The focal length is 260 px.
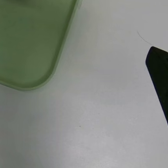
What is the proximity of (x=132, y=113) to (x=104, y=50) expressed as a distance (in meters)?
0.077

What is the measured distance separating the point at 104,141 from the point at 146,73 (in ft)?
0.297

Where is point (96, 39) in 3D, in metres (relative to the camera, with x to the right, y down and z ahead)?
(0.013, -0.052, 0.300)

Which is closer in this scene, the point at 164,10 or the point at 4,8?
the point at 4,8

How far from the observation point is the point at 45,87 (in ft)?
0.972

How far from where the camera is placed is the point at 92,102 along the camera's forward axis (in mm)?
303

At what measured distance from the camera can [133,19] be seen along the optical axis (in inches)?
11.93

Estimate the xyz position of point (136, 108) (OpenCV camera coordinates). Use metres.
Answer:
(0.056, 0.026, 0.308)

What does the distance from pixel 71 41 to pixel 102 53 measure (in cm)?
3.8

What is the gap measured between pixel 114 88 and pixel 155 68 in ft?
0.601

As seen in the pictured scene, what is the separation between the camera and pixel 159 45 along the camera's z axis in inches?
12.11

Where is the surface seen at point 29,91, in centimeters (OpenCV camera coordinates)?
(-6.4, 0.9, 29.4)

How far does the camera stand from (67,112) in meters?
0.300

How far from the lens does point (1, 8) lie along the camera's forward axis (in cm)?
28.5

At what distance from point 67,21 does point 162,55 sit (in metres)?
0.194

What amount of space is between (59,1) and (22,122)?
0.486 ft

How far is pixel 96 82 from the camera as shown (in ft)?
0.991

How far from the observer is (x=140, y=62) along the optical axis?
30.6 centimetres

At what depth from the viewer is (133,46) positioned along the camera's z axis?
305 millimetres

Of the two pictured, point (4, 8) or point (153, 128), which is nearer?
point (4, 8)
